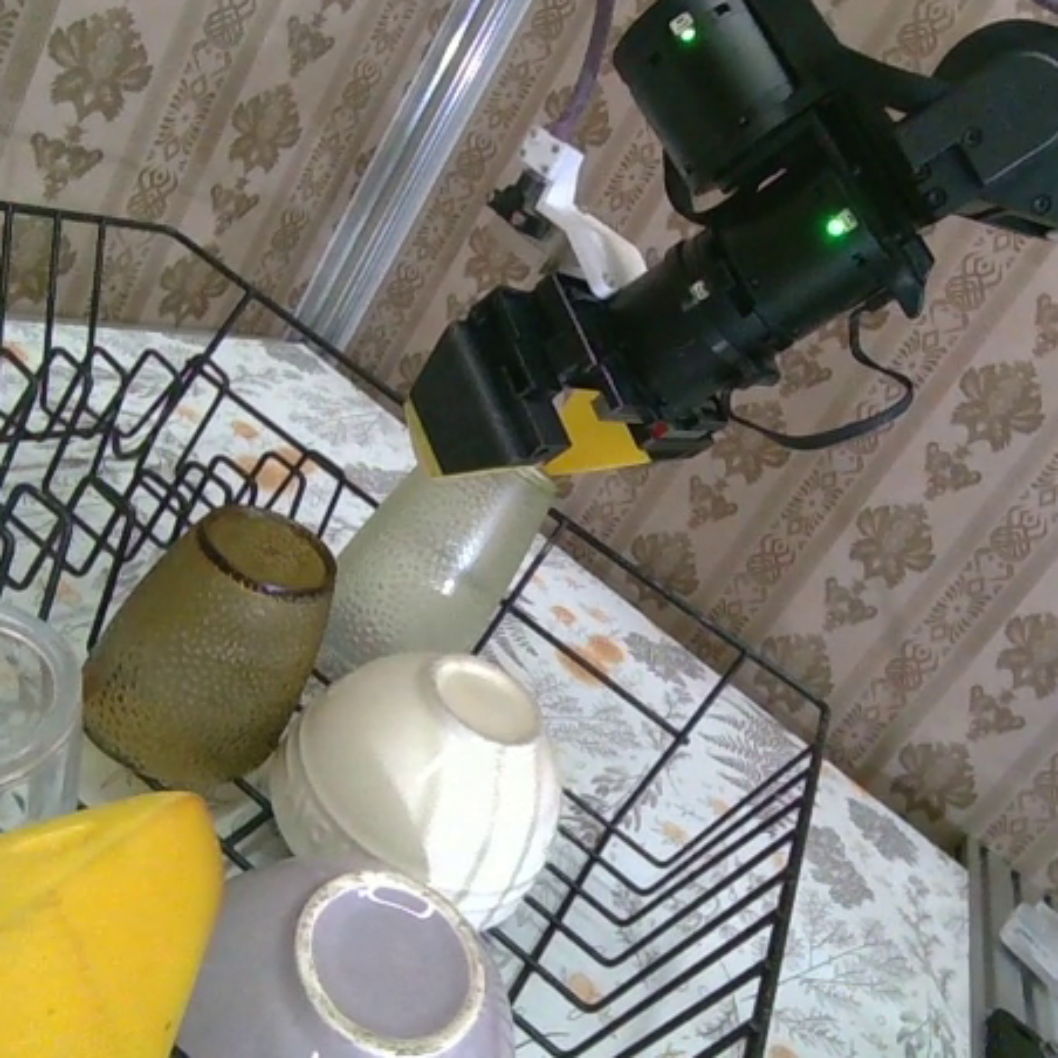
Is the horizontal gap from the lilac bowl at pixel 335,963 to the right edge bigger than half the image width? yes
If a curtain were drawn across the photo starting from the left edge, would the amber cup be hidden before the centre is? yes
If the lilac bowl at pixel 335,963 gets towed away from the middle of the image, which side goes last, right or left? right
